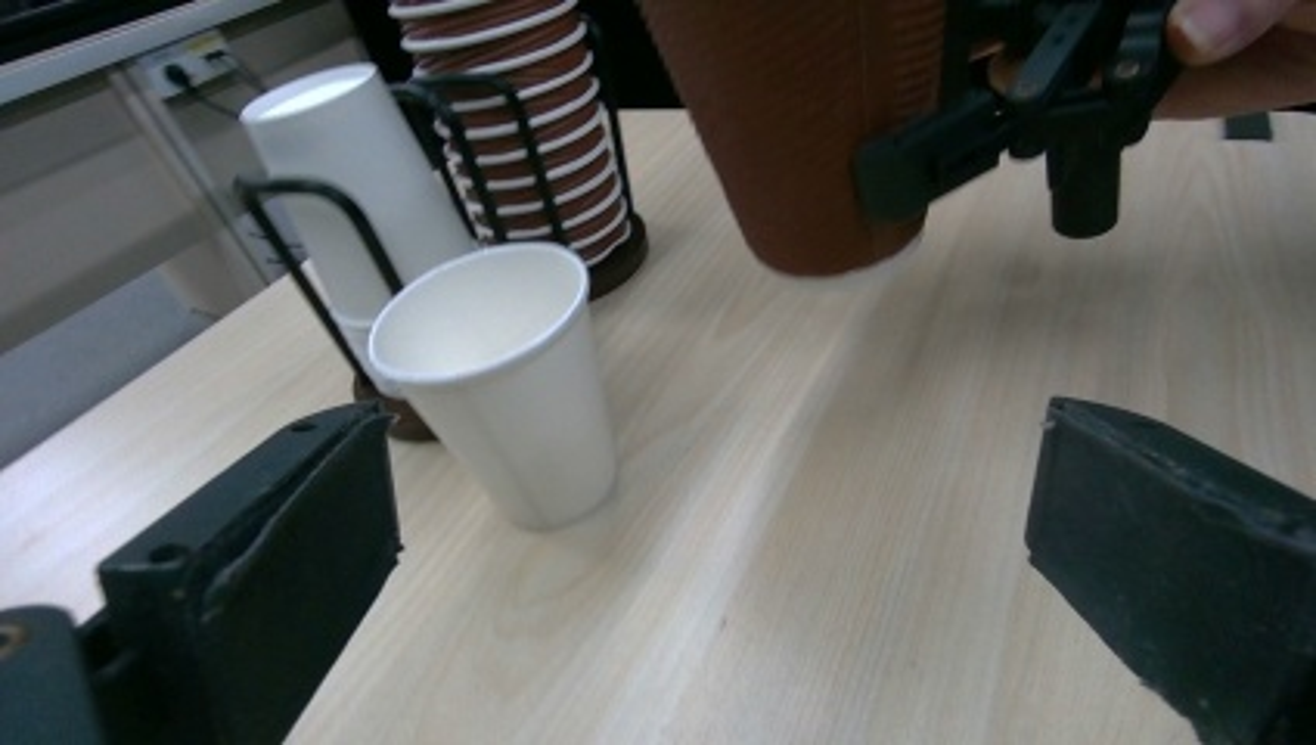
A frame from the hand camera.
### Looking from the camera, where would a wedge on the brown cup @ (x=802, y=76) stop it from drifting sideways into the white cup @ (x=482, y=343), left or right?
left

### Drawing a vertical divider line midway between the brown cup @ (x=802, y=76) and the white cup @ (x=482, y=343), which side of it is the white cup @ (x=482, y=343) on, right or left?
left

